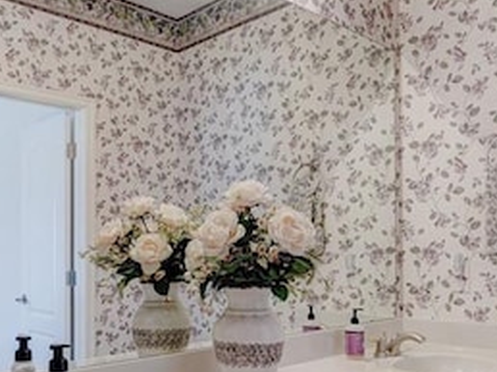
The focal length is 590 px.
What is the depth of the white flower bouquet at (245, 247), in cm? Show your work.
Edges: (187, 243), (323, 243)
Actual span ≈ 32.4 cm
Apparent span = 323 − 187 = 136 px
Depth = focal length × actual span ÷ apparent span = 590 × 32.4 ÷ 136 = 140.6 cm
